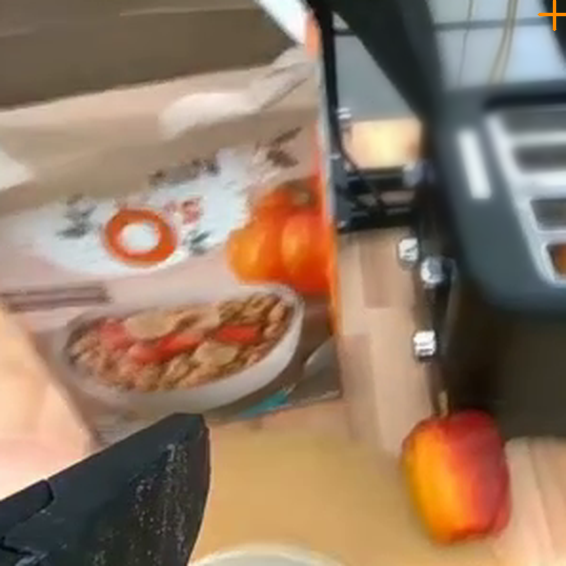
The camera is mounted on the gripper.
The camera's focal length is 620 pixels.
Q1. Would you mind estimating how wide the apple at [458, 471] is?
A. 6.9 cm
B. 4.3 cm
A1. A.

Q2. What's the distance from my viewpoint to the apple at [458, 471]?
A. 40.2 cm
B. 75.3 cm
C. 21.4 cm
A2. A.

